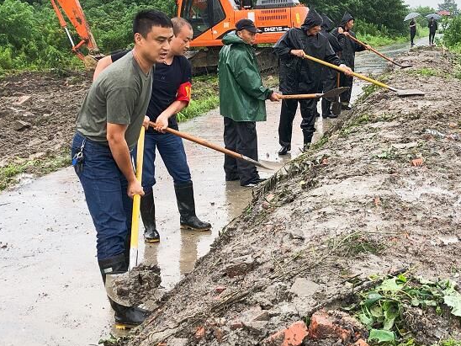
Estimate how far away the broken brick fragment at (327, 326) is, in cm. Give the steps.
Endpoints: (308, 330), (350, 333)
Real size ≈ 16.2 cm
Apparent size = √((350 - 308)² + (333 - 330)²) = 42 px
Focal length ≈ 590 px
Depth = focal length × real size / apparent size = 590 × 16.2 / 42 = 227.6 cm
